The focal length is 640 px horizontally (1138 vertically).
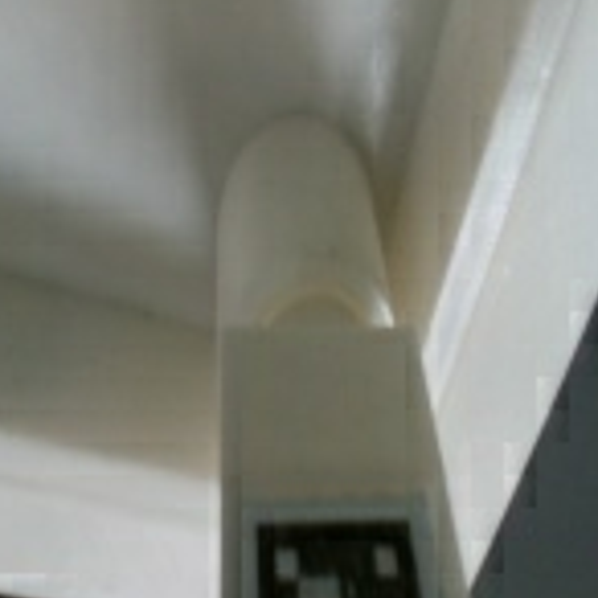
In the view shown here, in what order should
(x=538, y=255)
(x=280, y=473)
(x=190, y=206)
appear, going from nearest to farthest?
(x=280, y=473), (x=538, y=255), (x=190, y=206)

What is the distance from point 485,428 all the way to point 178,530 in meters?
0.061

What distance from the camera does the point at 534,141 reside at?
0.329ft

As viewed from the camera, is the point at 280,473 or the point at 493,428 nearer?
the point at 280,473

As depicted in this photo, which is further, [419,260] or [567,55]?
[419,260]

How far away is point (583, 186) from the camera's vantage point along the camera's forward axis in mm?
104

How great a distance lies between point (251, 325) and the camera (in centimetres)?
10.3

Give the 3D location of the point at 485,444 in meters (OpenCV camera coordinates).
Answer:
(0.036, 0.016, 0.125)

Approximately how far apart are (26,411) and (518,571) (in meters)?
0.137

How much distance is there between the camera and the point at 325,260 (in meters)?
0.106

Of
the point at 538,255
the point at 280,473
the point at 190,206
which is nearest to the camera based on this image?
the point at 280,473

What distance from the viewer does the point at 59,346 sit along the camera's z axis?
0.416 ft

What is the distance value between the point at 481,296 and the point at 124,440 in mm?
66

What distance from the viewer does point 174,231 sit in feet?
0.430

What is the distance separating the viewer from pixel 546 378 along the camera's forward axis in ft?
0.391

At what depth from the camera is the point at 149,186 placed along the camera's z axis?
127mm

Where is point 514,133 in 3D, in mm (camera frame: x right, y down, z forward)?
(32, -14, 100)

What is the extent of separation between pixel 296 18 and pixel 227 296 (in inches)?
1.21

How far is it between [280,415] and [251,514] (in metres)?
0.011

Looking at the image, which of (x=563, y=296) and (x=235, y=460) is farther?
(x=563, y=296)

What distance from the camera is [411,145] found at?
0.128m

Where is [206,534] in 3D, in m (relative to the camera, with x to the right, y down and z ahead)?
(-0.019, 0.027, 0.128)
